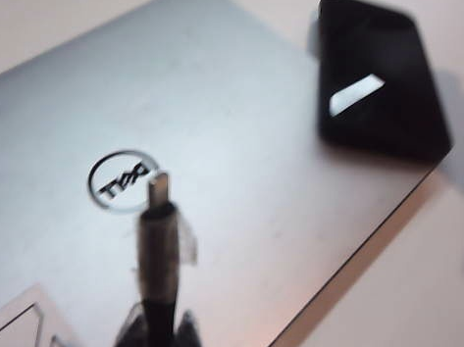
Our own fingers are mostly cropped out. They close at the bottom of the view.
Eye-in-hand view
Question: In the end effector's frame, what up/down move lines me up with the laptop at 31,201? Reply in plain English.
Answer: The gripper should go 5.7 cm down.

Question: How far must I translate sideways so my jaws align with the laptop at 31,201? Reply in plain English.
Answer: Estimate: 8.3 cm to the left.

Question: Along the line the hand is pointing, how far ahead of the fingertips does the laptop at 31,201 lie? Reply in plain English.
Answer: 12.8 cm forward.

